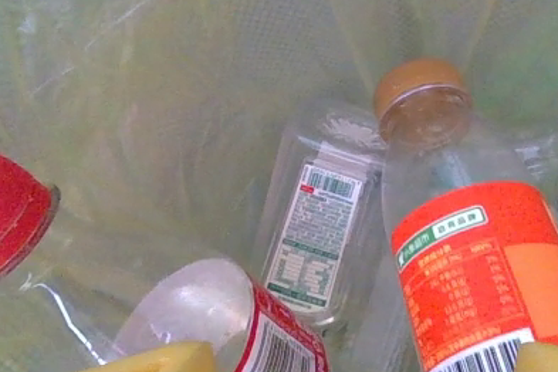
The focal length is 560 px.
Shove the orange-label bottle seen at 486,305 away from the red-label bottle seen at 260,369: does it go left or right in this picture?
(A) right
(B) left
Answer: A
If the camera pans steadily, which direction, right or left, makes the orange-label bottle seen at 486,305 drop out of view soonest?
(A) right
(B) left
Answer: B
